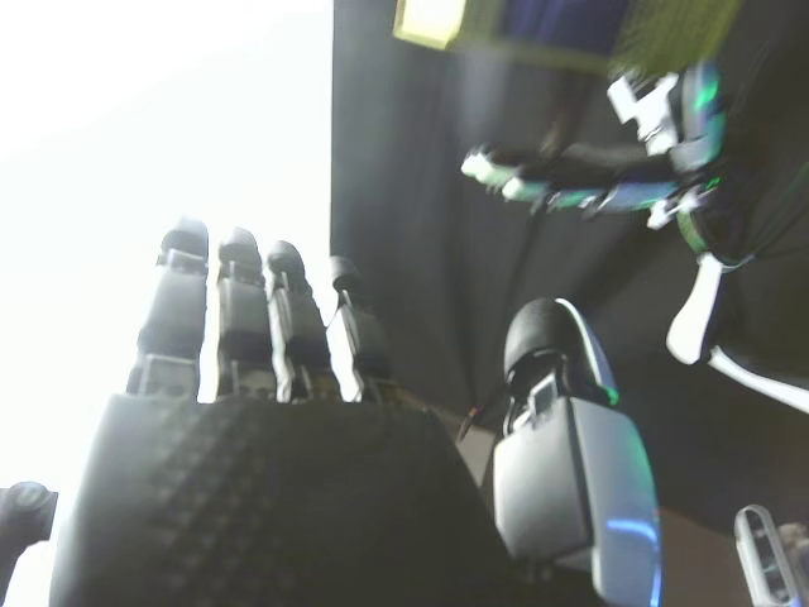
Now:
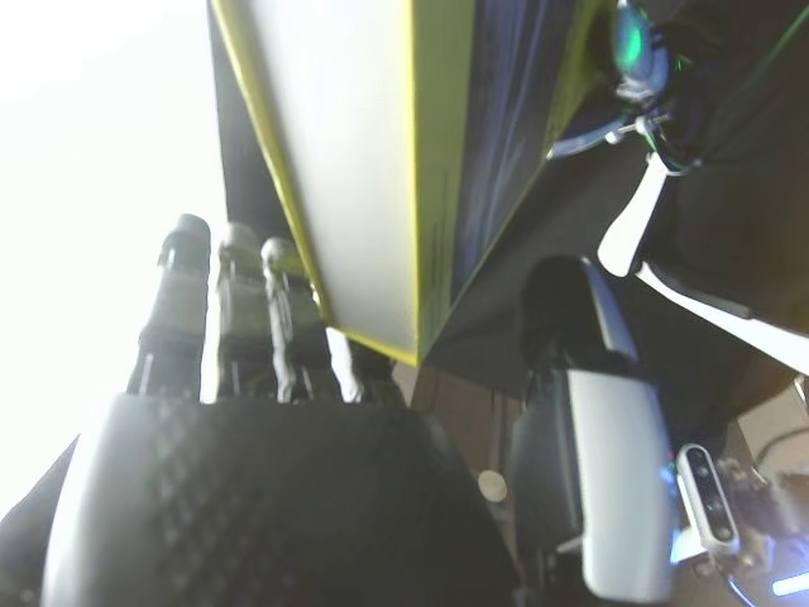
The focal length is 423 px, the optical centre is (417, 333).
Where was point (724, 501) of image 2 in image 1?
[780, 563]
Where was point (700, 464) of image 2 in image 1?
[757, 526]
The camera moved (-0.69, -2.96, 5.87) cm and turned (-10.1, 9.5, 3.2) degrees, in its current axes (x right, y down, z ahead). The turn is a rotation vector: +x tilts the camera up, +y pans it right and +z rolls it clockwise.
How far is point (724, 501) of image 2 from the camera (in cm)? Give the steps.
In image 1: (780, 563)
Lens distortion: too large to triangulate
Depth ~ 32.5 cm
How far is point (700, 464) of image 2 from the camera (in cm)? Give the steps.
In image 1: (757, 526)
Lens distortion: too large to triangulate
Depth ~ 34.9 cm
